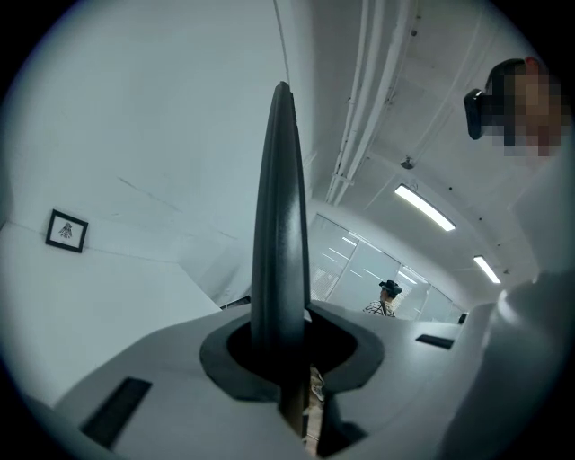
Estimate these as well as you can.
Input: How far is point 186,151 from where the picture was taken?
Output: 47.0 centimetres
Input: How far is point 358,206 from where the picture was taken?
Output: 281.8 centimetres
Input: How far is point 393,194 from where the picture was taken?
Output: 263.8 centimetres
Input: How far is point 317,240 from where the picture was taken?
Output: 280.5 centimetres
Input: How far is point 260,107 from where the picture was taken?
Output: 64.9 centimetres
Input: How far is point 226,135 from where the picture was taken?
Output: 59.6 centimetres
